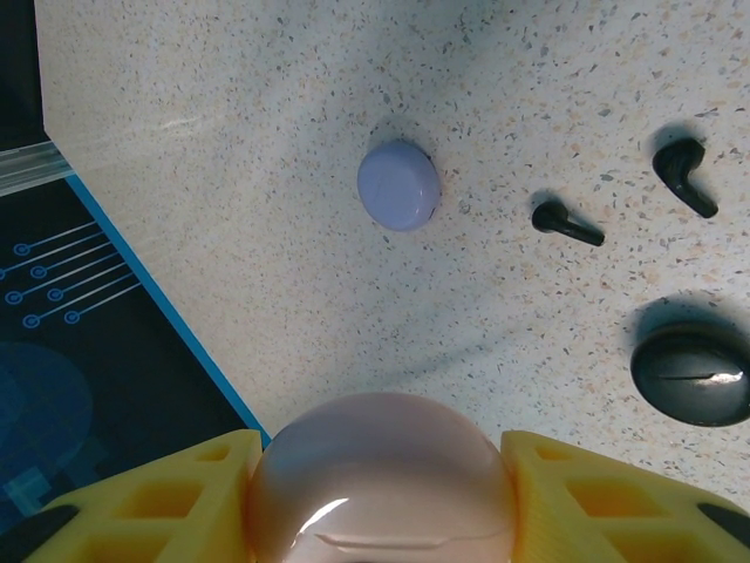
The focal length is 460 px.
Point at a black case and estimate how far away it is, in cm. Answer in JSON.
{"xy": [691, 374], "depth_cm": 18.8}
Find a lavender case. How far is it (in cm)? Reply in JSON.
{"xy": [401, 184], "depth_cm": 24.0}
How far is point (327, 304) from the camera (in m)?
0.37
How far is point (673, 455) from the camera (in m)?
0.23
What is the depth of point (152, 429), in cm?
60.0
